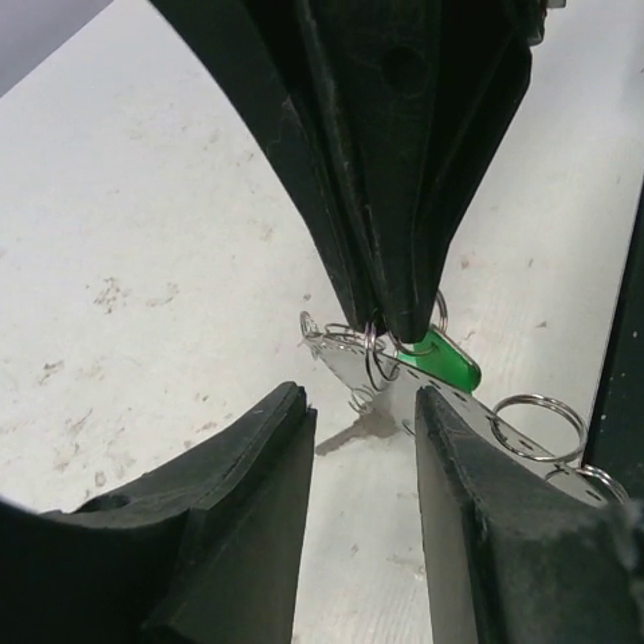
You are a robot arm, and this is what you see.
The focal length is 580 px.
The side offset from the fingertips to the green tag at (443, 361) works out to 2.3 cm to the right.
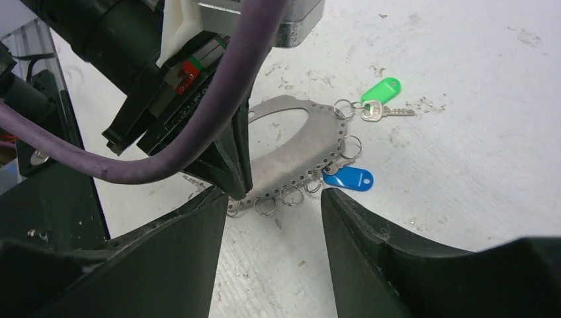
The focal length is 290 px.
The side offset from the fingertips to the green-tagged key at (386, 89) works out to 12.1 cm to the right.
